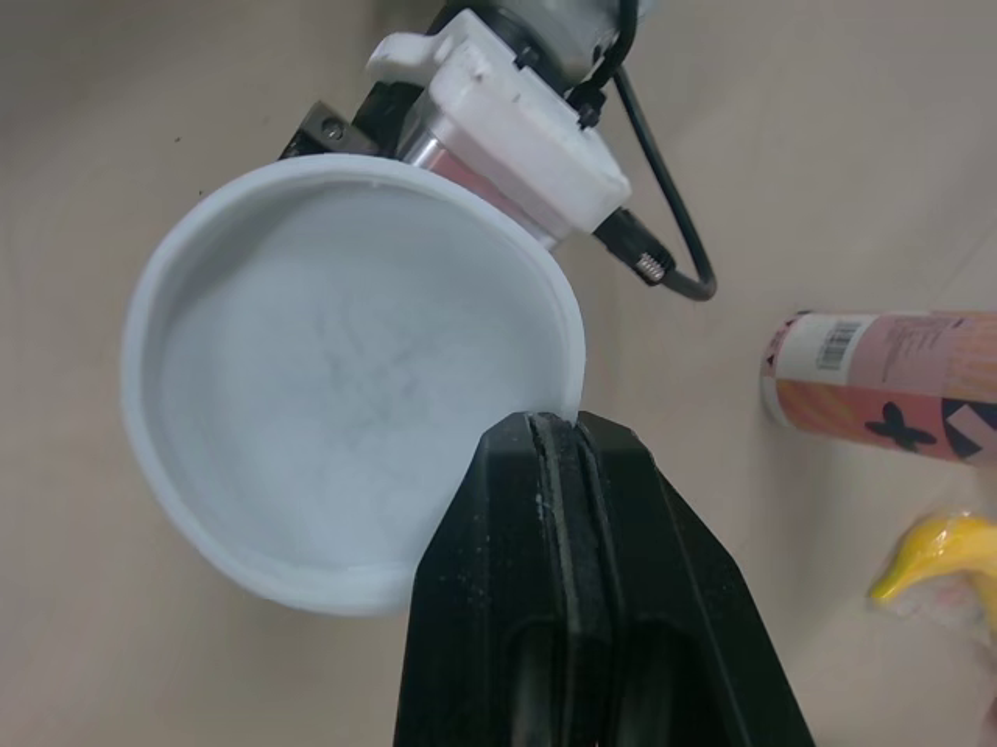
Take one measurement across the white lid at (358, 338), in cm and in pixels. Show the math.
Physical span ≈ 6.6 cm
Opposite edges: (183, 532), (484, 201)
Span in the image = √((484 − 183)² + (532 − 201)²) = 447 px
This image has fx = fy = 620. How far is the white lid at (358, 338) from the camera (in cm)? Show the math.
Distance from the camera = focal length × physical span ÷ span in the image = 620 × 6.6 ÷ 447 = 9.2 cm
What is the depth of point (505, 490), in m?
0.070
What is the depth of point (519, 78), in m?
0.112
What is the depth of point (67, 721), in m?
0.202
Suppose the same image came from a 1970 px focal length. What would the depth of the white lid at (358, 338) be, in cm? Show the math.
Distance from the camera = focal length × physical span ÷ span in the image = 1970 × 6.6 ÷ 447 = 29.1 cm
